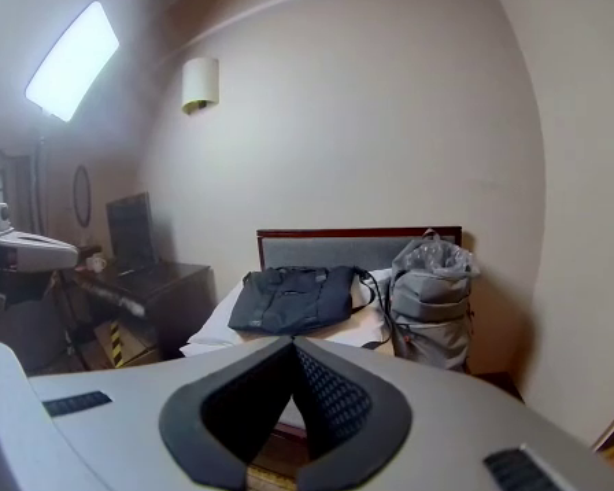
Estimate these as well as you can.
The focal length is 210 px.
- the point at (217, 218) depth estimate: 108.8 cm
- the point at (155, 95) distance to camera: 105.6 cm
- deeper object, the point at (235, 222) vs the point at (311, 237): the point at (235, 222)
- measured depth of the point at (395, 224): 82.0 cm
